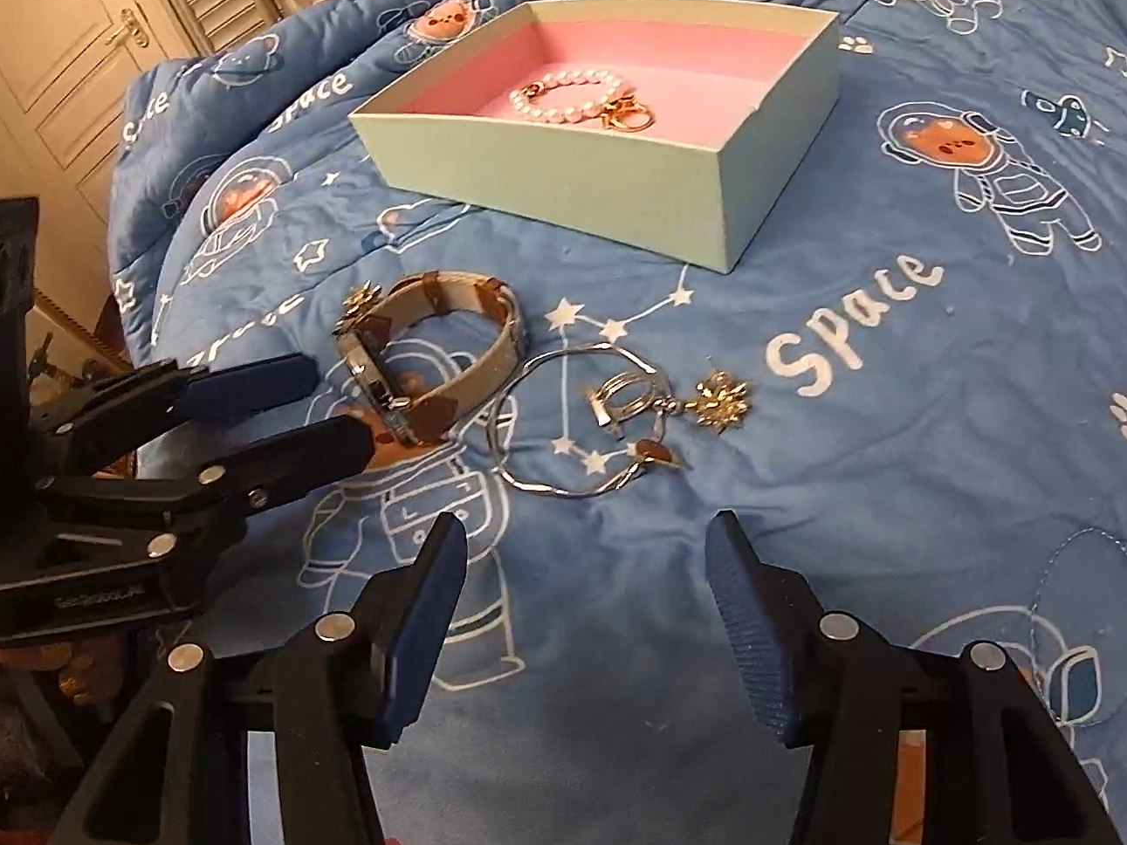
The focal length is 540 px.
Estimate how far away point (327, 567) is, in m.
0.136
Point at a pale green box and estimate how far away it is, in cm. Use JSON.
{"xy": [674, 199], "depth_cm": 15.9}
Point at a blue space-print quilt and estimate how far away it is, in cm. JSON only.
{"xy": [999, 321], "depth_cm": 13.3}
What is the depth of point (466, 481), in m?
0.148
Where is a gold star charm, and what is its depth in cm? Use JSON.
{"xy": [718, 408], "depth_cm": 14.5}
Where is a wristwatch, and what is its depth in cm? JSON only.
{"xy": [374, 318], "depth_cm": 17.7}
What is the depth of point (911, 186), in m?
0.177
